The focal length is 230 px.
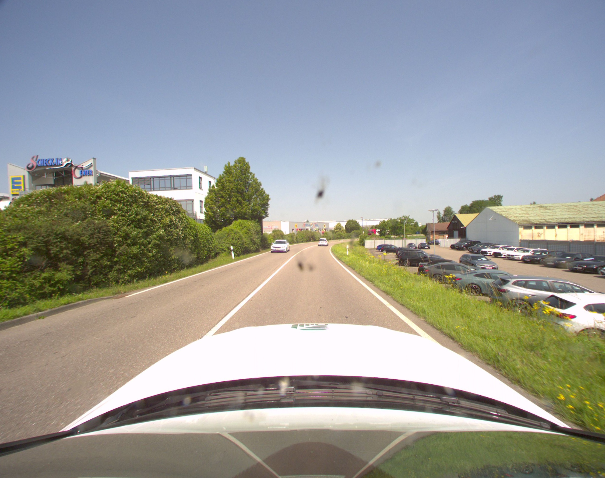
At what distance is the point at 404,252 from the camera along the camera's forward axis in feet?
84.5

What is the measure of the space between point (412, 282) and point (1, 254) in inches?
385

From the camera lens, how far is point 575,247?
2768cm

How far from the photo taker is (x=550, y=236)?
33688 mm

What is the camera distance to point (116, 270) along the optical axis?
24.2ft

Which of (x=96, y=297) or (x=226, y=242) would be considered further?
(x=226, y=242)

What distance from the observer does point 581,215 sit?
114 feet

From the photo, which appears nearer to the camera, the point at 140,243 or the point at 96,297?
the point at 96,297

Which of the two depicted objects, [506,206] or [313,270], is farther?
[506,206]

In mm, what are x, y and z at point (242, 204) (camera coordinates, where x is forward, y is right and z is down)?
(23831, -6805, -3424)

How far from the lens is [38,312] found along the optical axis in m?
4.68

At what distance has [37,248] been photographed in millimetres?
5372

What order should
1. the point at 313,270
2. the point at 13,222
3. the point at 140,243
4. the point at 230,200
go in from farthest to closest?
the point at 230,200 → the point at 313,270 → the point at 140,243 → the point at 13,222

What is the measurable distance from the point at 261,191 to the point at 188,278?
1787cm

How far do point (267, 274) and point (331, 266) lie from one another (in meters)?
4.11

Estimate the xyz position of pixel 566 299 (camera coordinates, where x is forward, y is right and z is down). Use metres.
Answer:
(7.02, 8.07, 1.89)

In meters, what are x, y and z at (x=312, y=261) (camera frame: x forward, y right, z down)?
(15.72, 0.40, 1.63)

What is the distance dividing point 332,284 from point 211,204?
2036 centimetres

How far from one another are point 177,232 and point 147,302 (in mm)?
5157

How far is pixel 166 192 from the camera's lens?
38.6 m

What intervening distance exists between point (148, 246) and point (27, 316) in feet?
12.9

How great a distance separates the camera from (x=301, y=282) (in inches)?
316

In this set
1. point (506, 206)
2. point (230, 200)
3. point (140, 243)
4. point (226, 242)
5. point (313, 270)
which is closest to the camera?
point (140, 243)
